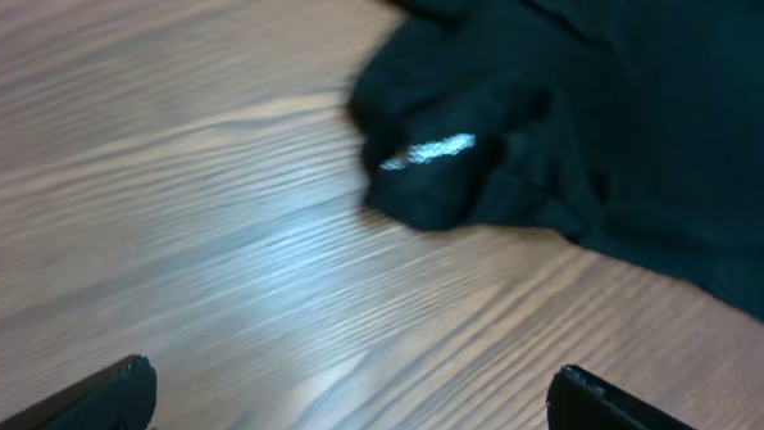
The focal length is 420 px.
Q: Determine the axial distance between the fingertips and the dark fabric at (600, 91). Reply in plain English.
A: The approach depth from the fingertips to the dark fabric at (600, 91) is about 267mm.
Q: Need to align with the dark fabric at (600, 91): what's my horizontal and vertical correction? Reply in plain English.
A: The alignment correction needed for the dark fabric at (600, 91) in the gripper frame is 191mm right and 29mm up.
